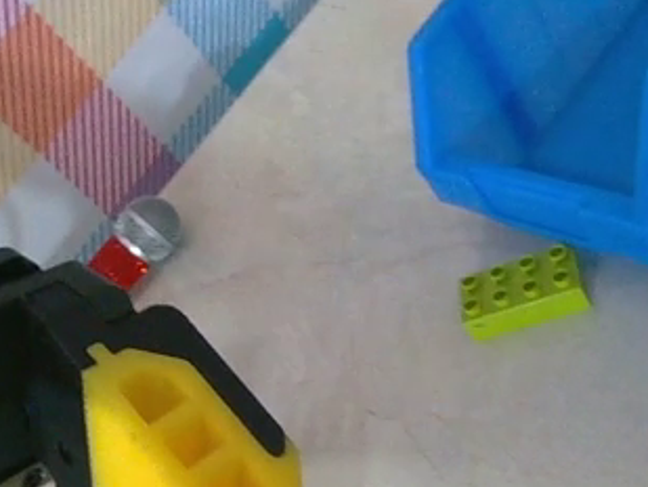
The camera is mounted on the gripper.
Please, the length of the lime green lego at (533, 290)?
[A] 0.025 metres [B] 0.016 metres [C] 0.040 metres [D] 0.062 metres
Answer:
D
Can I get the width of the lime green lego at (533, 290)?
[A] 0.021 metres [B] 0.035 metres
Answer:
B
